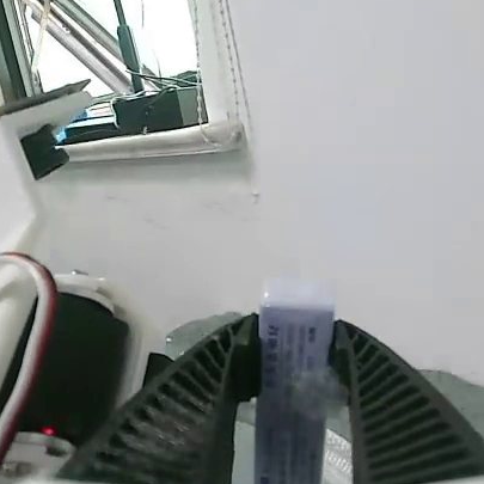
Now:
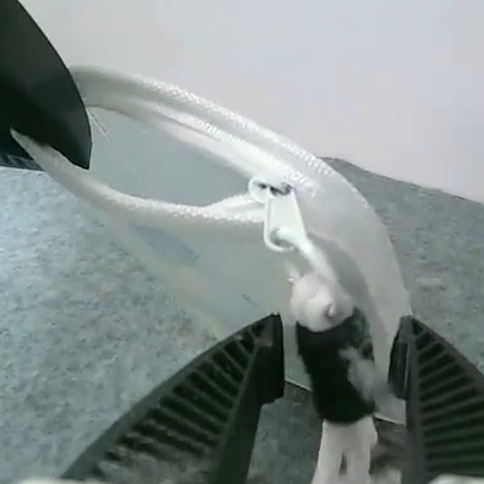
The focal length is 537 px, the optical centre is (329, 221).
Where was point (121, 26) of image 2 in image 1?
[226, 251]
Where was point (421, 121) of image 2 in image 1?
out of view
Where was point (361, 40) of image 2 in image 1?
[451, 255]
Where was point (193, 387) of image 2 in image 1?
on the gripper
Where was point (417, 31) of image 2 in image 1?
out of view
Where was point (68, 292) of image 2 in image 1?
out of view
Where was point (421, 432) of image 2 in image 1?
on the gripper
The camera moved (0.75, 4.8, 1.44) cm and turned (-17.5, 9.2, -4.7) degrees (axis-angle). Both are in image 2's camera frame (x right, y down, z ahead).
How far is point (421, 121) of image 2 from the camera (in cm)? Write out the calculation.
Match in image 1: out of view, so can't triangulate
Depth: about 50.1 cm
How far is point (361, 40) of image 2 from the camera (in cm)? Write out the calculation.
Match in image 1: (451, 255)
Lens distortion: small
Without the rotation = (451, 255) rotated by (17.5, -9.2, 4.7) degrees = (368, 96)
Parallax in y = 96 - 40 = 56 px
Pixels from centre = 96 - 221 = -125 px
Depth = (focal length * move down - pixels from centre * move ahead) / parallax = (537 * 4.8 - (-125) * 1.44) / 56 = (2577.6 - (-180)) / 56 = 2757.6 / 56 = 49.2 cm
